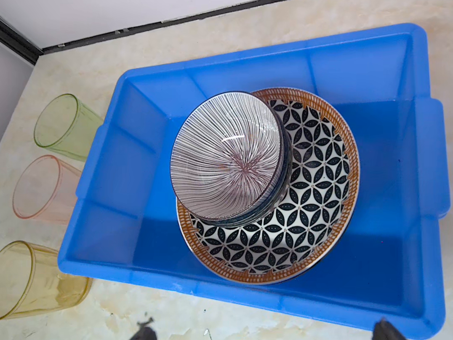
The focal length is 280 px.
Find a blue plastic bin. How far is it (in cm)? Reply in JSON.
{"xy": [377, 278], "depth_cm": 27.8}
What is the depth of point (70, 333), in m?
0.387
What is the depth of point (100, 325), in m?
0.374
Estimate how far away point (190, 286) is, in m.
0.241
